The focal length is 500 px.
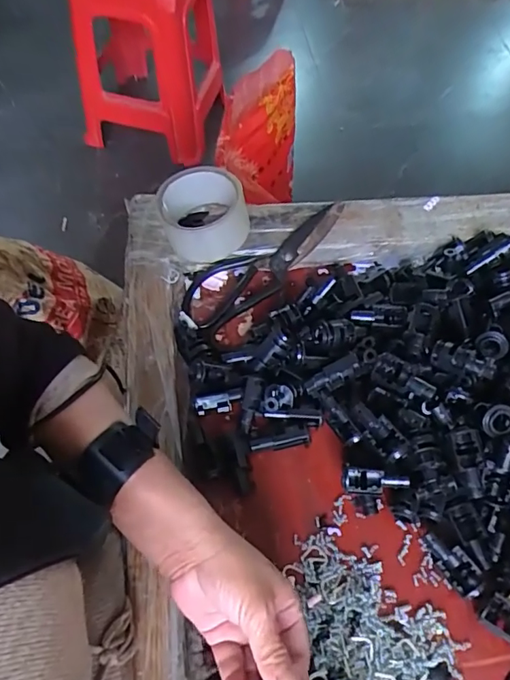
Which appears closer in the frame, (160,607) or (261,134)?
(160,607)

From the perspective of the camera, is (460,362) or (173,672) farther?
(460,362)

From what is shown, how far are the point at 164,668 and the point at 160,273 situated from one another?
0.346 meters

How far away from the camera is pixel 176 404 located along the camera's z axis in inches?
17.57

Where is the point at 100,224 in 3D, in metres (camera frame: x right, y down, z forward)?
(-0.470, -0.350, 1.513)

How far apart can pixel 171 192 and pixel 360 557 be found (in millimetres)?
396

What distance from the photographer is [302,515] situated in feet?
1.373

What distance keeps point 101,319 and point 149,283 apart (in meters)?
0.520

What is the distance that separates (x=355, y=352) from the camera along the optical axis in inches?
18.02

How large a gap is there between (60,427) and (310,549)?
22.0cm

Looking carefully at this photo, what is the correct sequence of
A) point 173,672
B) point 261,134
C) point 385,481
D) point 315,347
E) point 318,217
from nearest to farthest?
point 173,672 < point 385,481 < point 315,347 < point 318,217 < point 261,134

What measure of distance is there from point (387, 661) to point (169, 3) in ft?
5.201

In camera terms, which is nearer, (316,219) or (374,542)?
(374,542)

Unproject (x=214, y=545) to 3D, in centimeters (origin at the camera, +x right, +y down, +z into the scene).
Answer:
(-2.6, 13.1, 31.8)

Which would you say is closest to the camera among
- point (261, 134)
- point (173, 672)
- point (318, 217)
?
point (173, 672)

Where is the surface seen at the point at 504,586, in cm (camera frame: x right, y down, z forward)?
(19.5, 19.3, 39.0)

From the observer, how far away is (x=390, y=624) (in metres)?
0.382

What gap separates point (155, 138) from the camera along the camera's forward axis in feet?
5.432

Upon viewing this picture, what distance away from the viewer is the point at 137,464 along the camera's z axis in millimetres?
336

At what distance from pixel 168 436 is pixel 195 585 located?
13.5 centimetres

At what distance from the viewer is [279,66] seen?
0.774 metres

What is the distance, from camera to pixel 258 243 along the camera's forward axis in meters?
0.527

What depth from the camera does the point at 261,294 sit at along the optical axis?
50.7 cm
